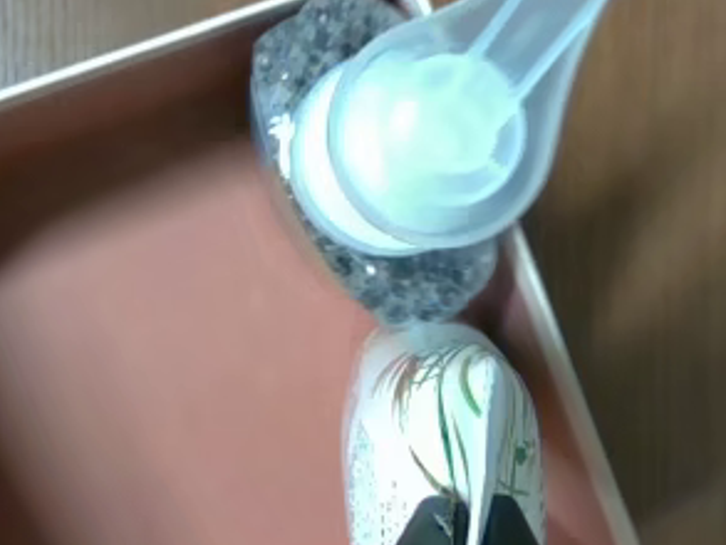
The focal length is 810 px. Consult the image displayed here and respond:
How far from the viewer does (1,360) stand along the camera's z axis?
27.4cm

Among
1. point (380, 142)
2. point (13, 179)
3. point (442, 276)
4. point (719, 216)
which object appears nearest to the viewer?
point (380, 142)

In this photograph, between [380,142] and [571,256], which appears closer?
[380,142]

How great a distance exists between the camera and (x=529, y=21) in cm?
13.1

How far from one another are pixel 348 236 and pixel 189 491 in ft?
0.537

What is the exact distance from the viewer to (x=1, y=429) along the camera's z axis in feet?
0.904

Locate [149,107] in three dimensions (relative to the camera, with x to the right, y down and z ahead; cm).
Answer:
(-6.5, -5.1, 26.0)

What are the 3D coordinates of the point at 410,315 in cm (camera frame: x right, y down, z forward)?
(1.1, 1.0, 18.7)

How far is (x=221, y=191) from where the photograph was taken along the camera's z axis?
28.1 centimetres

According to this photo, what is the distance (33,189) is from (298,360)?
0.335ft

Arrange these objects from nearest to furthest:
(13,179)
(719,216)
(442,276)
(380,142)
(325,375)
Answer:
(380,142) → (442,276) → (13,179) → (325,375) → (719,216)

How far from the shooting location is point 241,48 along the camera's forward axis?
0.663ft

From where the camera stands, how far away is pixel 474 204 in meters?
0.137

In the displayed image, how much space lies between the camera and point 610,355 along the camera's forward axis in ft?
1.012

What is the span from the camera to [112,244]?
0.907ft

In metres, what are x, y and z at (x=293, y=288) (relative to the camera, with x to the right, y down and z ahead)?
(-0.023, 0.006, 0.287)

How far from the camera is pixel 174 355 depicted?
11.10 inches

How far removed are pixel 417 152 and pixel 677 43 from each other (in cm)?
21.6

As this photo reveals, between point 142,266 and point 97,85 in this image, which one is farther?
point 142,266

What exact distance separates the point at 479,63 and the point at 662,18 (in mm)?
209

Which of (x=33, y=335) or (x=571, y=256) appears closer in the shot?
(x=33, y=335)

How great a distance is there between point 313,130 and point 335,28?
3.0 cm

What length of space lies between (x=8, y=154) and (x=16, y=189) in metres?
0.033
